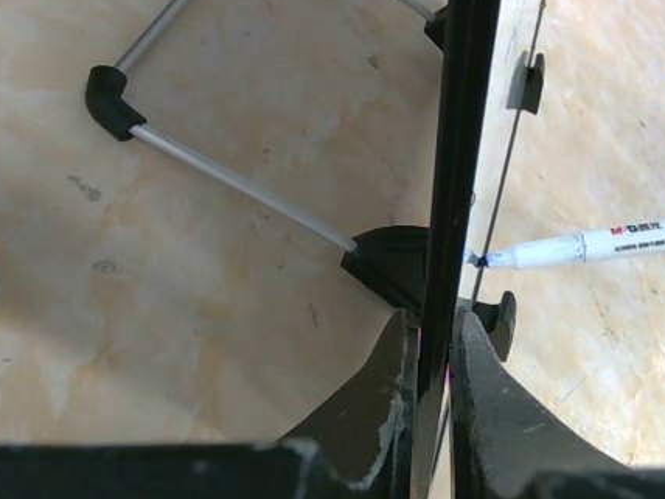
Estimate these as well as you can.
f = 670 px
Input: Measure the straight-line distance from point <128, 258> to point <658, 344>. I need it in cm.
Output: 27.6 cm
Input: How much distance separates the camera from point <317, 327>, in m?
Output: 0.237 m
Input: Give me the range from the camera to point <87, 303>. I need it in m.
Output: 0.201 m
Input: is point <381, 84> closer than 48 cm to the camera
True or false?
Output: true
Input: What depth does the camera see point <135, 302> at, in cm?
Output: 20.8 cm
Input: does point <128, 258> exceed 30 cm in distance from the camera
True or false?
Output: false
